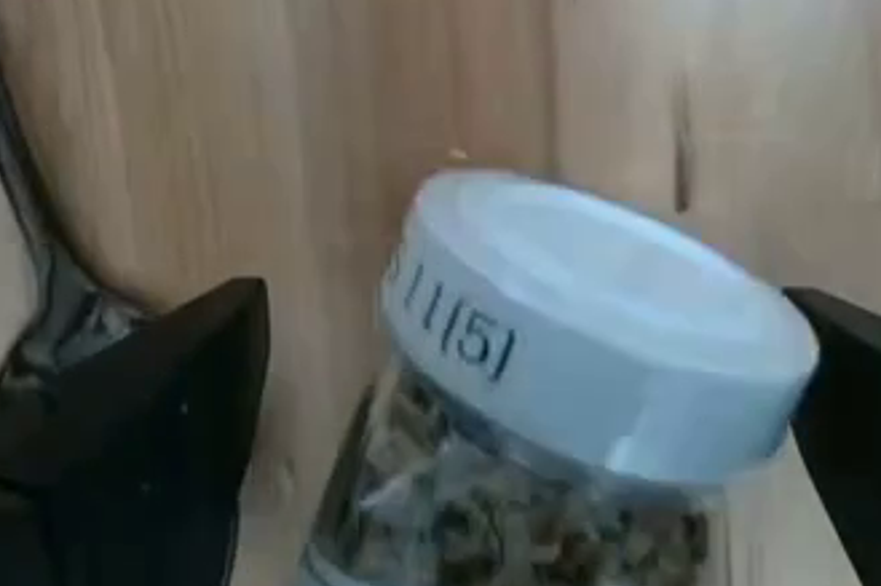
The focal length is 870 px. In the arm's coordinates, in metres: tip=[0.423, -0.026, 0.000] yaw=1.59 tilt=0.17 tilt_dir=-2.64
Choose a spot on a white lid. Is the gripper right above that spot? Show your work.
White lid: at (571, 317)
Where the gripper would land: (530, 322)
Error right in the image ~ 0.003 m
Error up in the image ~ 0.012 m
Image right, in the arm's axes = (cos(yaw), sin(yaw)) = (cos(1.59), sin(1.59)) = (-0.019, 1.000)
Image up, in the arm's axes = (-sin(yaw), cos(yaw)) = (-1.000, -0.019)
Move = error right * image right + error up * image up = 0.003 * (-0.019, 1.000) + 0.012 * (-1.000, -0.019) = (-0.012, 0.003) m
New position = tip + move = (0.423, -0.026) + (-0.012, 0.003) = (0.411, -0.023) m
Length of the move = sqrt((-0.012)**2 + 0.003**2) = 0.012 m
Lined up (within 0.02 m)? 0.012 < 0.02, so yes
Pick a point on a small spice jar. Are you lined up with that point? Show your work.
Small spice jar: at (590, 383)
Where the gripper would land: (530, 322)
Error right in the image ~ 0.004 m
Error up in the image ~ 0.006 m (as if seen from straight overhead; perspective puts the point's pixel below the landing spot)
Image right, in the arm's axes = (cos(yaw), sin(yaw)) = (cos(1.59), sin(1.59)) = (-0.019, 1.000)
Image up, in the arm's axes = (-sin(yaw), cos(yaw)) = (-1.000, -0.019)
Move = error right * image right + error up * image up = 0.004 * (-0.019, 1.000) + 0.006 * (-1.000, -0.019) = (-0.006, 0.004) m
New position = tip + move = (0.423, -0.026) + (-0.006, 0.004) = (0.417, -0.022) m
Length of the move = sqrt((-0.006)**2 + 0.004**2) = 0.007 m
Lined up (within 0.02 m)? 0.007 < 0.02, so yes
